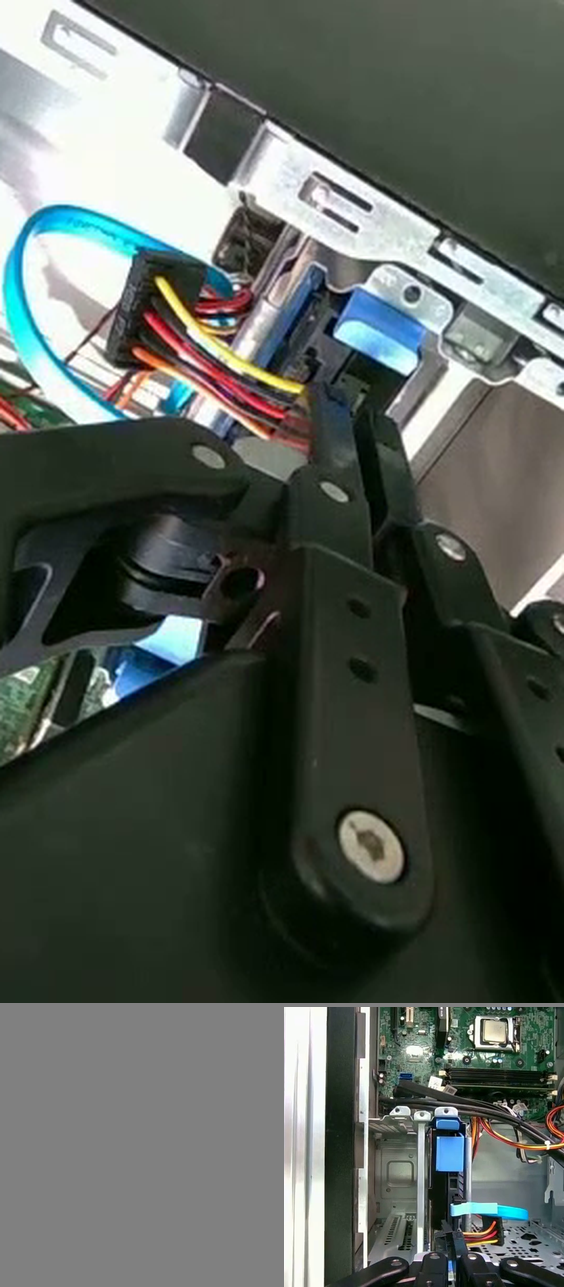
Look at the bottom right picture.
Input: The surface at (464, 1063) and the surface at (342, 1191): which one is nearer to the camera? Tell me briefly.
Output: The nearer one is the surface at (342, 1191).
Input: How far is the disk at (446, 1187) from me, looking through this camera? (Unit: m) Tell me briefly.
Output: Estimated at 0.175m.
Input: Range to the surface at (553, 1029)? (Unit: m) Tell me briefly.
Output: Approximately 0.317m.
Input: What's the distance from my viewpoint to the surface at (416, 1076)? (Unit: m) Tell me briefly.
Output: Somewhere near 0.312m.
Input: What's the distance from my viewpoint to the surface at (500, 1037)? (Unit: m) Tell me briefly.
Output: Looks like 0.308m.
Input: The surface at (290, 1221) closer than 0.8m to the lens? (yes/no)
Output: Yes.
